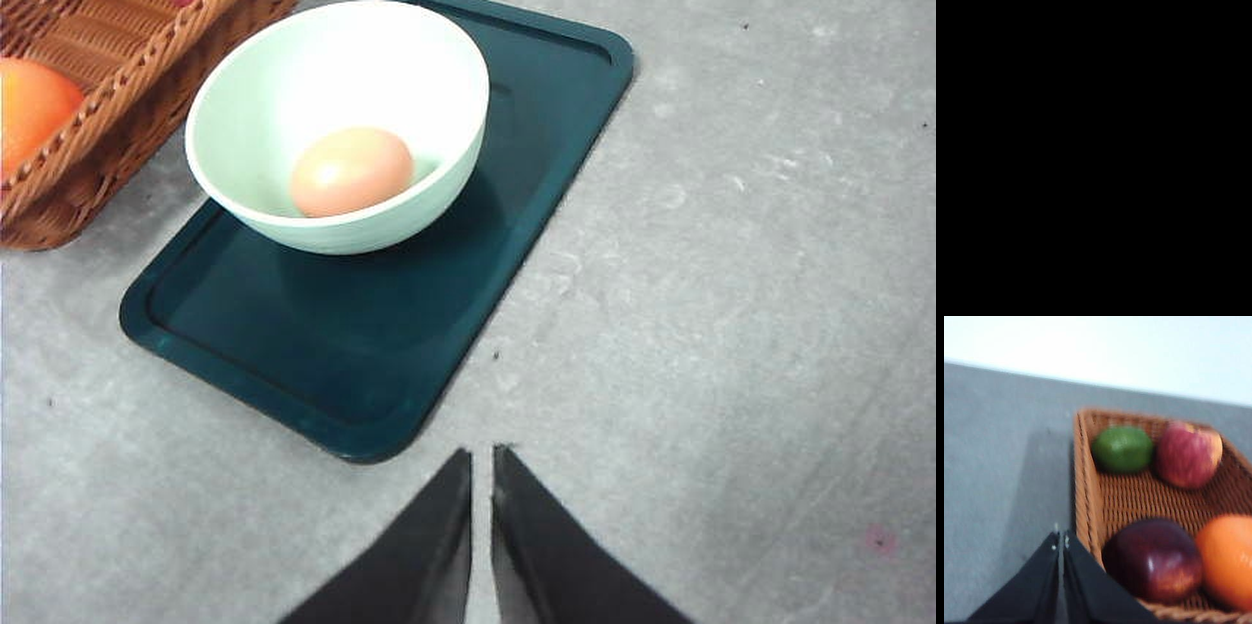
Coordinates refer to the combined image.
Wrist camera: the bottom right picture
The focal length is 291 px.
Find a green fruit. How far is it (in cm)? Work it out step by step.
Location: (1123, 449)
Edge pixels: (1122, 425), (1122, 473)
Size in the image = 473 - 425 = 48 px
Real size ≈ 5.9 cm
Depth = focal length · real size / size in the image = 291 · 5.9 / 48 = 35.8 cm
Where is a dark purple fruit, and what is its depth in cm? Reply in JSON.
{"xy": [1152, 560], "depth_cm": 18.9}
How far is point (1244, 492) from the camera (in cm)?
30.8
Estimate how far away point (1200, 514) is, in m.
0.324
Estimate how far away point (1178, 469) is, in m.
0.332
